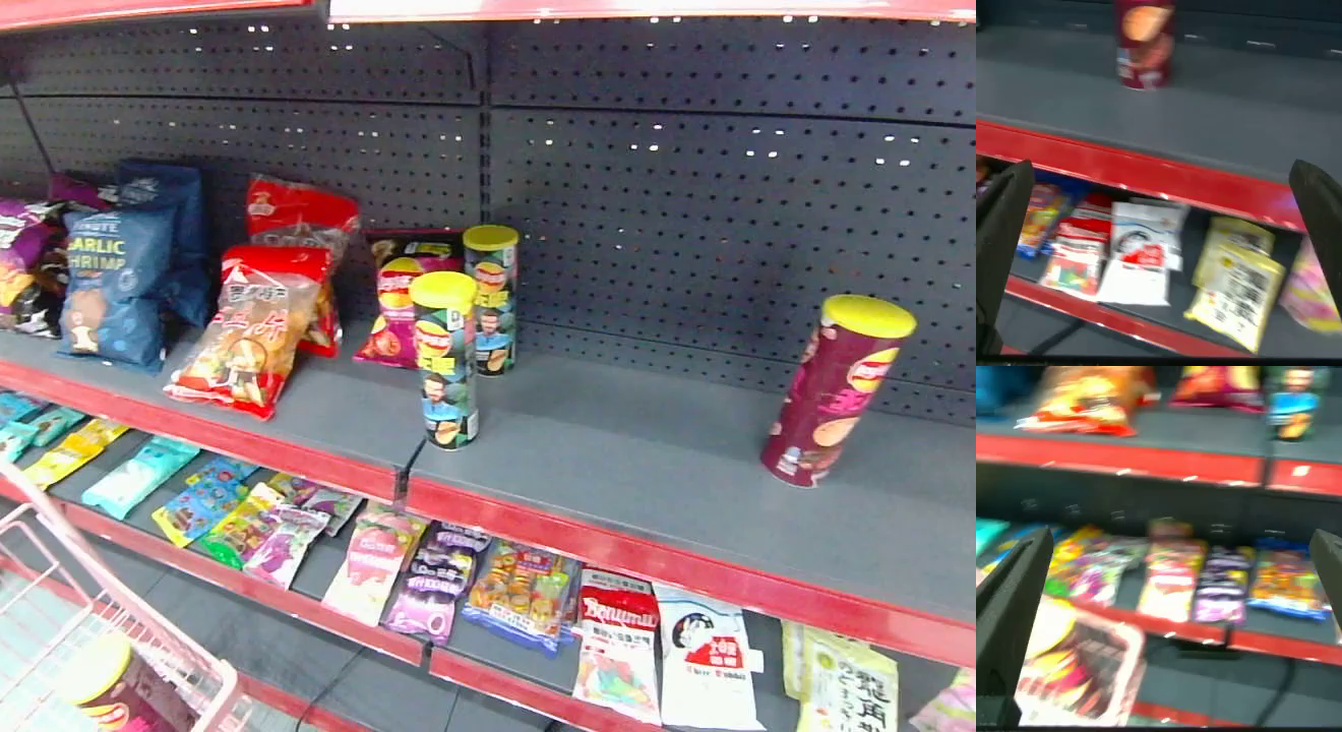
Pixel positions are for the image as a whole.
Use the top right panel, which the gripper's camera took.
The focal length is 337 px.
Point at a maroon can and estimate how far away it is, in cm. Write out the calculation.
Location: (1144, 46)
Opposite edges: (1118, 44), (1172, 44)
Size in pixels = 1172 - 1118 = 54 px
True size ~ 6.5 cm
Depth = focal length * true size / size in pixels = 337 * 6.5 / 54 = 40.6 cm
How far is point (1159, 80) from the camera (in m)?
0.43
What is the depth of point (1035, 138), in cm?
36.3
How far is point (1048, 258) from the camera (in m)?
0.73
